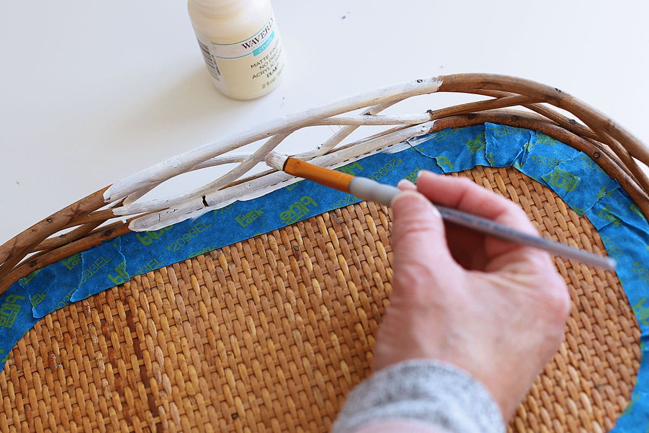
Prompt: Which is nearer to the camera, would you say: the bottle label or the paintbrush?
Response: paintbrush

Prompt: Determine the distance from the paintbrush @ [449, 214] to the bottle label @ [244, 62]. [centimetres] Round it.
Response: 16

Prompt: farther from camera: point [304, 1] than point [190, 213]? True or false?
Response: True.

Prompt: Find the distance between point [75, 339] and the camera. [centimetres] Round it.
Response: 37

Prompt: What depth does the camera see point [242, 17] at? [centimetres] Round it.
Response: 40

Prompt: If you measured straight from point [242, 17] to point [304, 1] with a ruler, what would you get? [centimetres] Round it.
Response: 12

